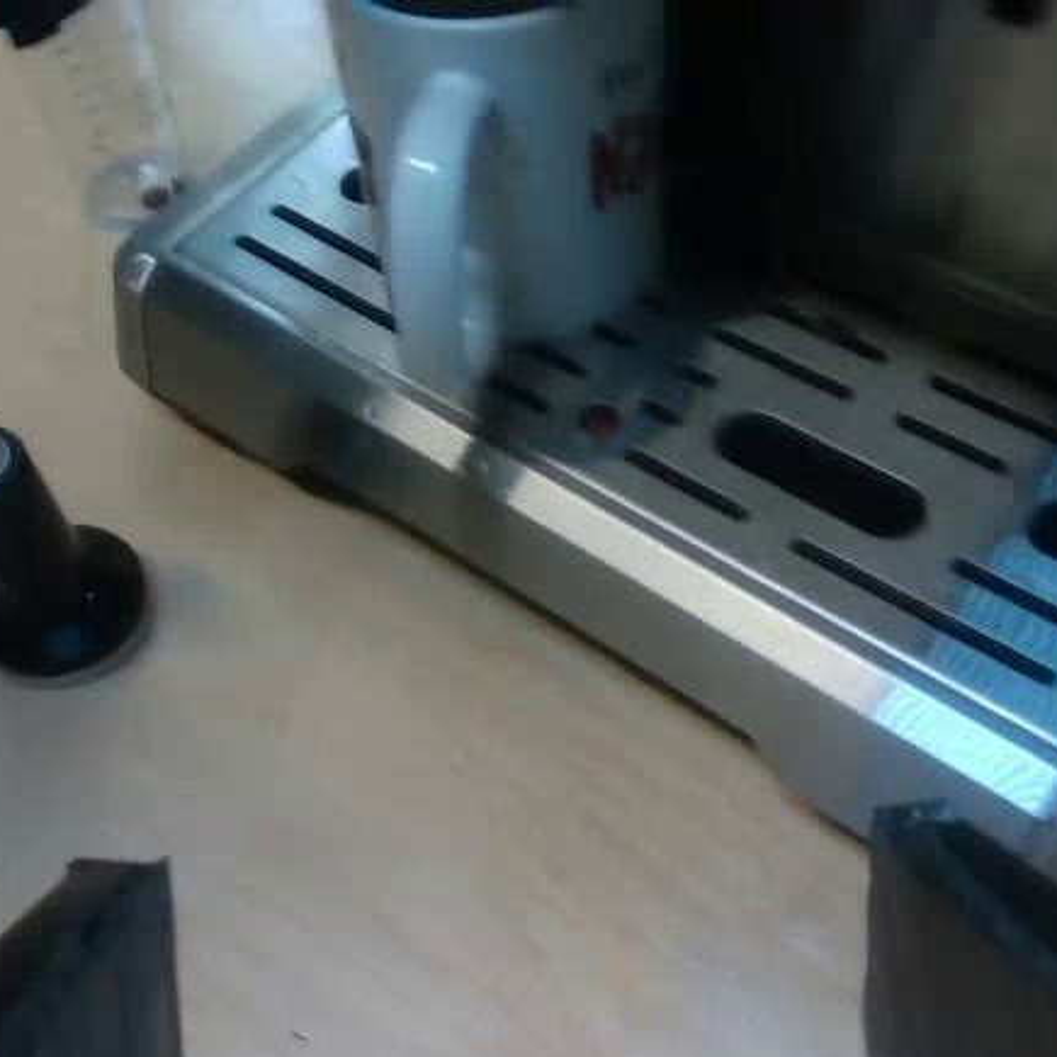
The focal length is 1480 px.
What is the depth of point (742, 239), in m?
0.416
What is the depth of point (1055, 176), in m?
0.358
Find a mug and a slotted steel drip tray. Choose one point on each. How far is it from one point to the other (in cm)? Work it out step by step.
Mug: at (504, 115), depth ≈ 33.8 cm
Slotted steel drip tray: at (941, 581), depth ≈ 34.4 cm
Offset in the image plane ≈ 14.6 cm
Depth offset = 34.4 - 33.8 = 0.6 cm
Straight-line distance = √(offset in the image plane² + depth offset²) = √(14.6² + 0.6²) = 14.6 cm
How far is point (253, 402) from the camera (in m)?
0.424
